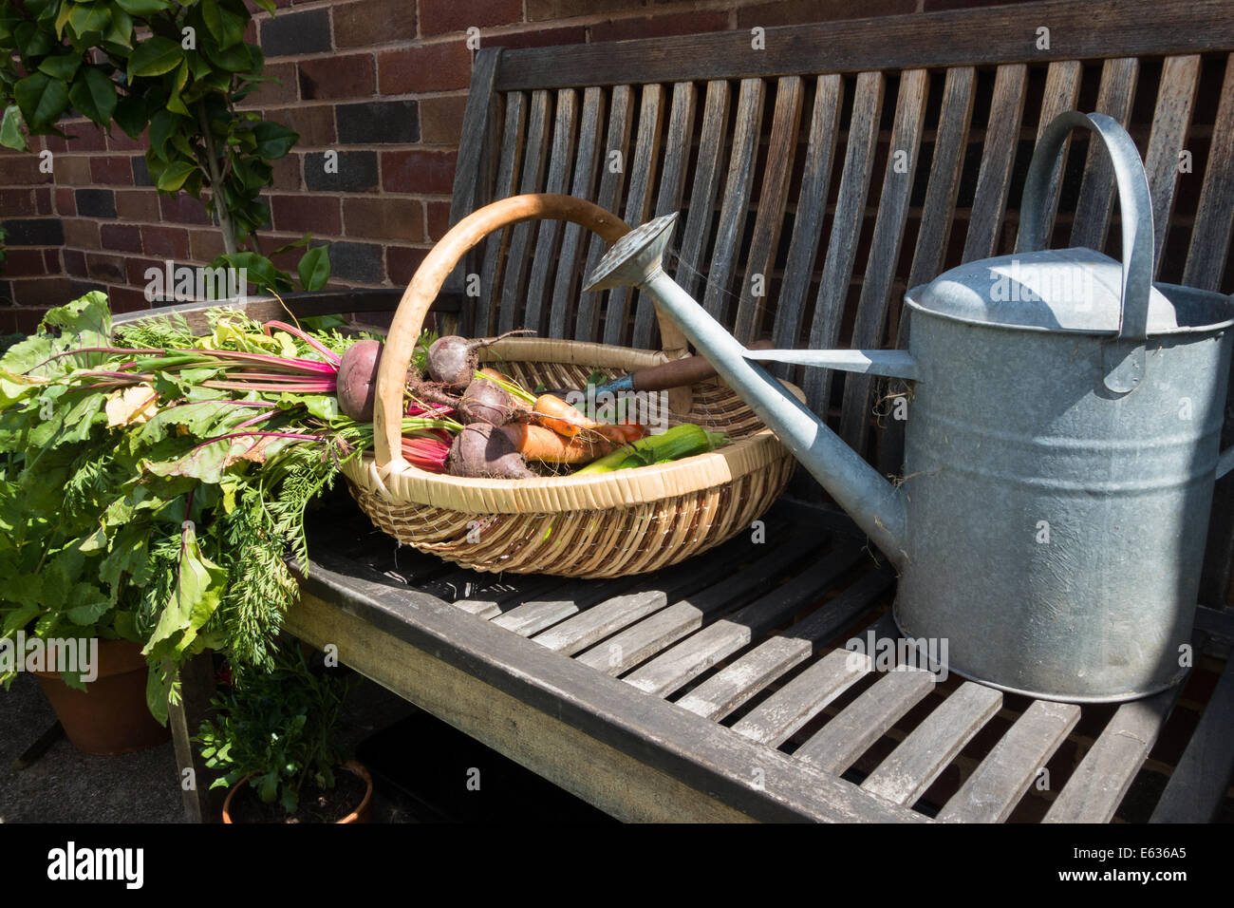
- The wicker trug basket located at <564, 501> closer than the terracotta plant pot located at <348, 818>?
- Yes
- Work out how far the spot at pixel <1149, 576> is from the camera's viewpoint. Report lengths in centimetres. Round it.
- About 108 centimetres
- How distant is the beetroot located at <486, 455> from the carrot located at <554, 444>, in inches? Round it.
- About 3 inches
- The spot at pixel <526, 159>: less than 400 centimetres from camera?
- Yes
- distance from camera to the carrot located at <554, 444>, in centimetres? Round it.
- About 133 centimetres
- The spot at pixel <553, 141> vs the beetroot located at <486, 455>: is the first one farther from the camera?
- Yes
